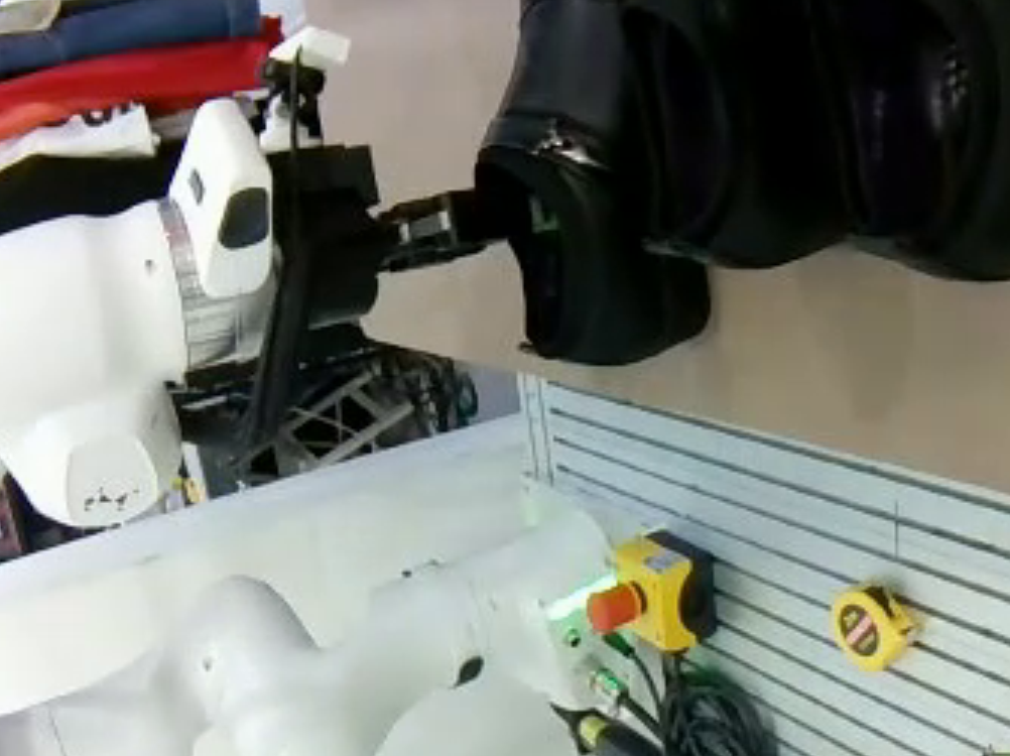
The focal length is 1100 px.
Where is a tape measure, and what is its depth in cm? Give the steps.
Pixel: (878, 627)
Opposite edges: (840, 595), (900, 655)
Span in the image = sqrt((900 - 840)^2 + (655 - 595)^2) = 85 px
Actual span ≈ 6.2 cm
Distance = focal length * actual span / span in the image = 1100 * 6.2 / 85 = 80.2 cm
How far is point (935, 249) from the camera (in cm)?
35.6
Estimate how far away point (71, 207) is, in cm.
157.8
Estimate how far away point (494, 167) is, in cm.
58.0
